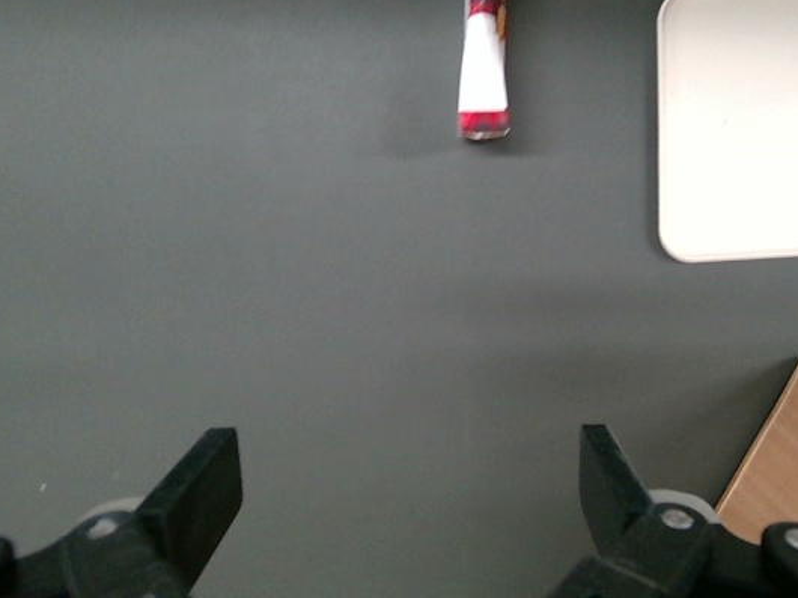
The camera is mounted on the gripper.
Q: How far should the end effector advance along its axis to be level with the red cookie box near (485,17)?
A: The red cookie box near (485,17): 32 centimetres.
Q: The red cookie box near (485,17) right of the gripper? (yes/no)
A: Yes.
